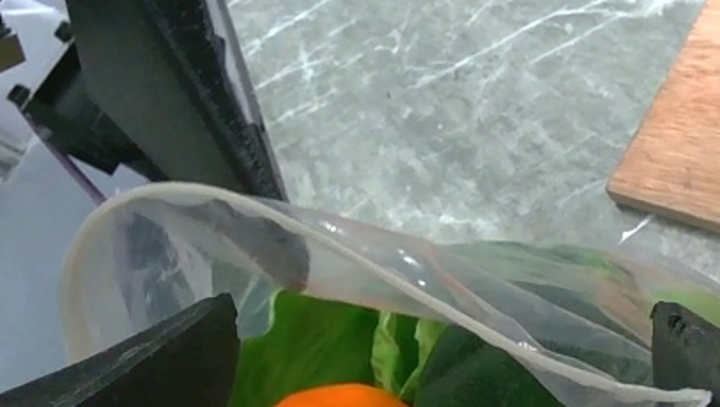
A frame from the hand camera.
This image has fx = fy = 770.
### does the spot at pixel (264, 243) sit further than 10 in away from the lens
no

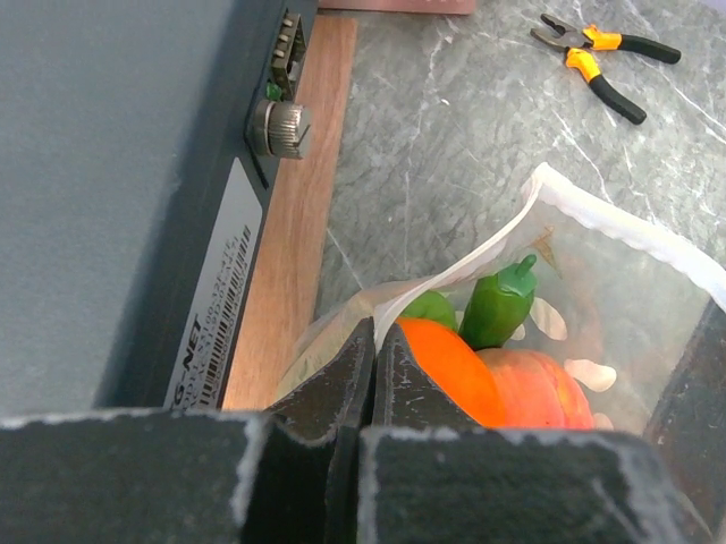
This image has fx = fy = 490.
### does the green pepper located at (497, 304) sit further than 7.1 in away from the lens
yes

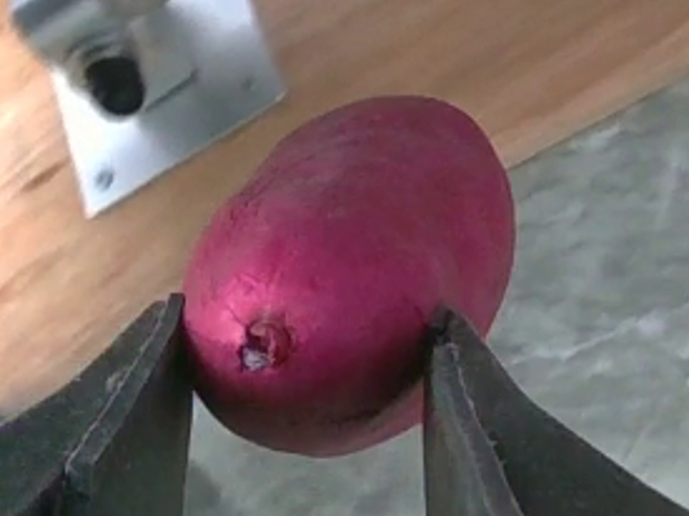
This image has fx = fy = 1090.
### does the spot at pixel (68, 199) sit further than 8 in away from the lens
yes

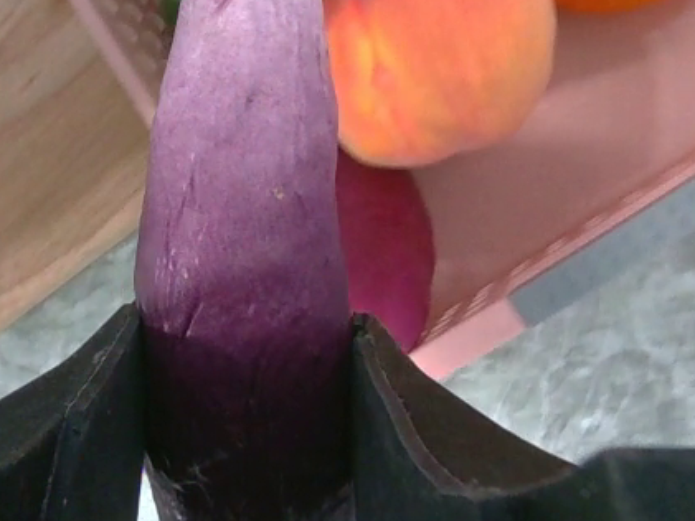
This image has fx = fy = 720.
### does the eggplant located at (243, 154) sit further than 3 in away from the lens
yes

